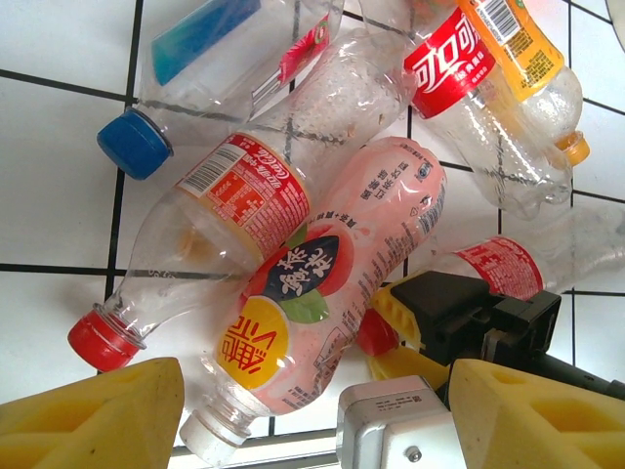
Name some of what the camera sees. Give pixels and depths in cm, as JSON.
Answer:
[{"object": "orange-labelled bottle", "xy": [518, 59], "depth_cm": 28.0}, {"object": "blue-capped bottle", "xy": [196, 79], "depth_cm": 24.0}]

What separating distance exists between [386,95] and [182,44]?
0.124 m

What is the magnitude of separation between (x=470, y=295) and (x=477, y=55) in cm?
16.1

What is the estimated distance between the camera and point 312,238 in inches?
8.44

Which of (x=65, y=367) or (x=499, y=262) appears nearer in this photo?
(x=65, y=367)

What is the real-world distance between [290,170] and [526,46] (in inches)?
8.41

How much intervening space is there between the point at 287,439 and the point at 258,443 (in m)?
0.020

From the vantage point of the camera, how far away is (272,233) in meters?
0.193

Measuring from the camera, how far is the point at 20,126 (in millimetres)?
202

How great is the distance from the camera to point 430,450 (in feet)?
0.487

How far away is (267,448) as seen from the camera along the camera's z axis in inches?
9.56

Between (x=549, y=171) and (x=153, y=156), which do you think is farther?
(x=549, y=171)

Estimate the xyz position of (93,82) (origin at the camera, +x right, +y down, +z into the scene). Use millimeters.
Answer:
(-124, -88, 218)

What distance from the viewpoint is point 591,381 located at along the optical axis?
16.8cm

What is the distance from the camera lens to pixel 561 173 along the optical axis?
1.062 ft

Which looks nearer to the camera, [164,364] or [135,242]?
[164,364]

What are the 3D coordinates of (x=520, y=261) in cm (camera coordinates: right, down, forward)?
(14.5, 1.7, 26.5)

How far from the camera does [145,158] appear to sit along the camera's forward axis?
19.0 centimetres
